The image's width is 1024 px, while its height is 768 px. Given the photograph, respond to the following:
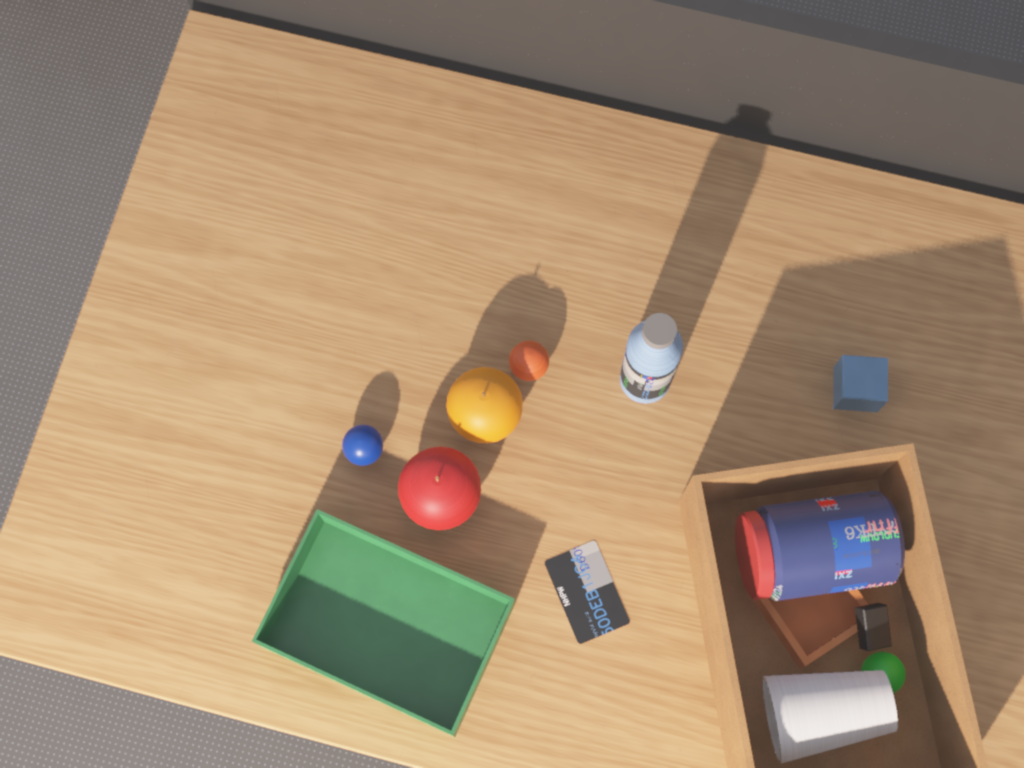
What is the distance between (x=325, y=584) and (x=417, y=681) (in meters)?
0.127

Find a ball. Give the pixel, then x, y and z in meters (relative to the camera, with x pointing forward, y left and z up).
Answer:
[362, 444], at (1.373, 0.143, -0.058)

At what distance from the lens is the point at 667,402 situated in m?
1.423

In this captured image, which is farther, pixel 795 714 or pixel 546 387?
pixel 546 387

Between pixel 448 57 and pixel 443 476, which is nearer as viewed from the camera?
pixel 443 476

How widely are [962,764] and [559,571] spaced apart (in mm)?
399

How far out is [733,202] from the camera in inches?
58.31

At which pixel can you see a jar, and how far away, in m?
(819, 546), 1.264 m

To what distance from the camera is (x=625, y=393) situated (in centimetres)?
142.5

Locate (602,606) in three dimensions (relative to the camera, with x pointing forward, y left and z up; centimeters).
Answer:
(136.8, -8.6, -21.1)

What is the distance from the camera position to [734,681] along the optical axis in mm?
1231

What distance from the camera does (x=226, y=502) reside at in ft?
4.588

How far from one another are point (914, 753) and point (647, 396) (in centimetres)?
41.2

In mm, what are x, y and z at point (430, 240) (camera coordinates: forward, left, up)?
(1472, 83, 147)

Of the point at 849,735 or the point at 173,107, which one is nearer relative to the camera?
the point at 849,735

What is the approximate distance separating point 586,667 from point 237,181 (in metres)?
0.609

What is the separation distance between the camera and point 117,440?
141.6 cm

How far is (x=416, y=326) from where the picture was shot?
1447 millimetres

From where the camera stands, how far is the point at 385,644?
53.43 inches
